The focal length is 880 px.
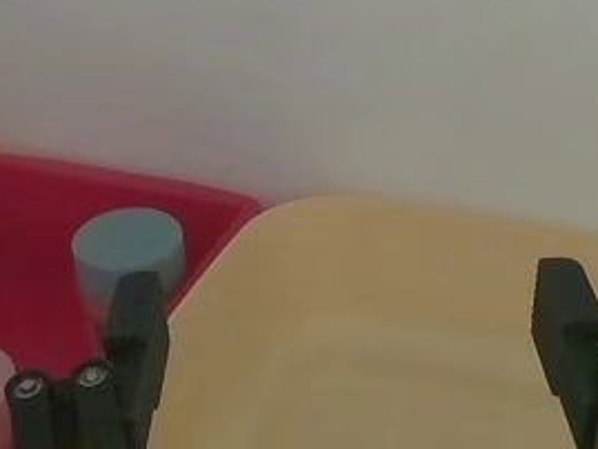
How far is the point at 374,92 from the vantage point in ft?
1.36

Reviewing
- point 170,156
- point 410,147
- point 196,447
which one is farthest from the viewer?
point 170,156

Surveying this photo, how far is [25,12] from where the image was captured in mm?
459

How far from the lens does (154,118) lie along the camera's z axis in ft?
1.53

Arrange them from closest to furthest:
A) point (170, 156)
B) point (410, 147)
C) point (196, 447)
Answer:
1. point (196, 447)
2. point (410, 147)
3. point (170, 156)

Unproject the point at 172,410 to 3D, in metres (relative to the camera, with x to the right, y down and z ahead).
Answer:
(-0.051, 0.074, 0.361)

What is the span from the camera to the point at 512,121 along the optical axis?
0.40 metres

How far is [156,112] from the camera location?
0.46 m

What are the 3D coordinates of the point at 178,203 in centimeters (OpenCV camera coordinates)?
(-6.2, -1.2, 45.4)

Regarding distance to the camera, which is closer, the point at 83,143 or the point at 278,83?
the point at 278,83

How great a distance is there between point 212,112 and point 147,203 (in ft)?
0.19

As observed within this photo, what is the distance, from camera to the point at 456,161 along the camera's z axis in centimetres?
42.0

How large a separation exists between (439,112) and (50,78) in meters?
0.21

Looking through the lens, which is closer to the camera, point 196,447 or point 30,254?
point 196,447

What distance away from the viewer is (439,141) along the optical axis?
41.8cm

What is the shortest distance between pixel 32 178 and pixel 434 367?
0.772ft

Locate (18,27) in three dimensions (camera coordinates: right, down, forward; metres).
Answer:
(-0.152, -0.107, 0.466)

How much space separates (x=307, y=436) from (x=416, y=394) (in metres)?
0.06

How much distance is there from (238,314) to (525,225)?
0.460 feet

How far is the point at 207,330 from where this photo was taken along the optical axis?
0.39 meters

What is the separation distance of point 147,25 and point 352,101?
0.11m

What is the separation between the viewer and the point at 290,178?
0.46 meters

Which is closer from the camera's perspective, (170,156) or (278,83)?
(278,83)
